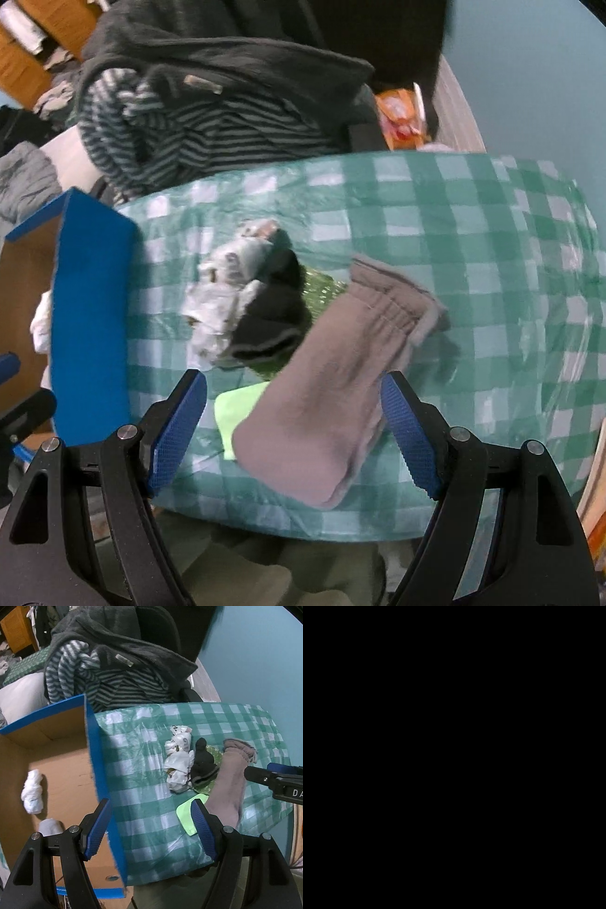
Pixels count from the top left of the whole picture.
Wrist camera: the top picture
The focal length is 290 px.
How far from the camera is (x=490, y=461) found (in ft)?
0.21

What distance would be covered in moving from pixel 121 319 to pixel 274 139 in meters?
0.37

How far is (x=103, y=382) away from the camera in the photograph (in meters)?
0.24

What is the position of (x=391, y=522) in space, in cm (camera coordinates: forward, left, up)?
(20.6, -8.6, -20.7)

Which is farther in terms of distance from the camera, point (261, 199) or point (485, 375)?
point (261, 199)

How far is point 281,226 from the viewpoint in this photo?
27.6cm

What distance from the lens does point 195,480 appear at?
0.813ft

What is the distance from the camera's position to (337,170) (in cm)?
27.4

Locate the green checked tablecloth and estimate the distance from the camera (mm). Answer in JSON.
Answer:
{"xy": [513, 261], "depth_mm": 225}

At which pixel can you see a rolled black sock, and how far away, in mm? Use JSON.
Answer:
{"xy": [274, 317], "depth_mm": 215}

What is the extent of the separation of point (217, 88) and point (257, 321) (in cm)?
36.6

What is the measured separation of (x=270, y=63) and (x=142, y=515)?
0.45 metres

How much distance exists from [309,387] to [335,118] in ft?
1.27

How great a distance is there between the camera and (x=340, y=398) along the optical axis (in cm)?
19.7

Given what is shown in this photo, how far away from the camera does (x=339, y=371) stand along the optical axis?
0.19m

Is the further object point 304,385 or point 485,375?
point 485,375

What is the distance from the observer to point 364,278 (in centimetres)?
19.5

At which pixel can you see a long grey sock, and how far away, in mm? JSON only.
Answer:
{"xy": [336, 373], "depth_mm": 192}

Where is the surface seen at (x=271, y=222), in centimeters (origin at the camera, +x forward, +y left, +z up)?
(25.6, 2.9, 7.4)

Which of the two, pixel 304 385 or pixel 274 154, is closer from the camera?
pixel 304 385
